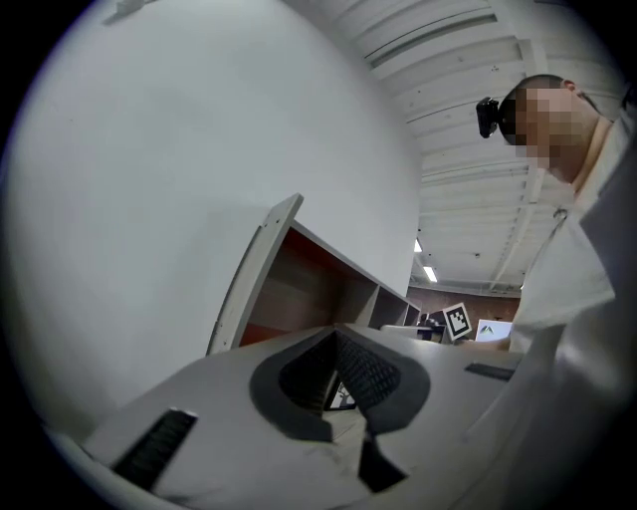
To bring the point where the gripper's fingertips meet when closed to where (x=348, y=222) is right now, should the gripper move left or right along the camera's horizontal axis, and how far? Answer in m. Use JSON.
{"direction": "right", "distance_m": 0.076}

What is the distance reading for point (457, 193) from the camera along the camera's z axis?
1.538 m

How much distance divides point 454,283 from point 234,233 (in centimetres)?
590.9

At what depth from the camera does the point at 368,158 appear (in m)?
0.594

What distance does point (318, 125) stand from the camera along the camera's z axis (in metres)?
0.412

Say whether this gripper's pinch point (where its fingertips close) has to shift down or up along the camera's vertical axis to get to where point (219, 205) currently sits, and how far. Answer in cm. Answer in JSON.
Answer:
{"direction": "up", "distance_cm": 14.6}

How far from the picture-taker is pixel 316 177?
1.362 feet

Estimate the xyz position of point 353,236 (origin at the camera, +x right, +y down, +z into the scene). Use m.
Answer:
(0.105, -0.056, 0.533)

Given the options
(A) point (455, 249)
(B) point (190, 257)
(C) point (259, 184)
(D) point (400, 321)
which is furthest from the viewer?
(A) point (455, 249)

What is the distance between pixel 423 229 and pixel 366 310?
2.856 m

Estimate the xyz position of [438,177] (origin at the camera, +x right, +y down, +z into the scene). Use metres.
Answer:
(1.411, -0.923, 1.491)

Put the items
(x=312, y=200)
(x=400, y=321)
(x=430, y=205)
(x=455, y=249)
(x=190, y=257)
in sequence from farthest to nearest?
(x=455, y=249), (x=430, y=205), (x=400, y=321), (x=312, y=200), (x=190, y=257)

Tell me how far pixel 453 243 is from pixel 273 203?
3441 millimetres

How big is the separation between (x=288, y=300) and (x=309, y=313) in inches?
3.09

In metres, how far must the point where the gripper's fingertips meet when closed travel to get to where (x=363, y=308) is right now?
0.286

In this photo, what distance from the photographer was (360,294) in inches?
15.32

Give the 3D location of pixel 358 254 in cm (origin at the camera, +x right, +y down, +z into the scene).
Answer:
(12.8, 0.9, 55.4)

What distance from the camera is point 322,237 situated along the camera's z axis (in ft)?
1.443

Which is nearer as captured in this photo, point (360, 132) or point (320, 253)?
point (320, 253)

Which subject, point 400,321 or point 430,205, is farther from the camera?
point 430,205

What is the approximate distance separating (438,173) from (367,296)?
6.470ft

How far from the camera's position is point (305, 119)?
376mm

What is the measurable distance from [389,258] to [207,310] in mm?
741

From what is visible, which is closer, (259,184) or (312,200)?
(259,184)

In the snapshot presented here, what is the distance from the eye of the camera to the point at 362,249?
0.569 m

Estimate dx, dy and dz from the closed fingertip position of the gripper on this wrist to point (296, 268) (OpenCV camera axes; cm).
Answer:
(-7.9, -1.3, 25.6)

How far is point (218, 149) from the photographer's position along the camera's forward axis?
242mm
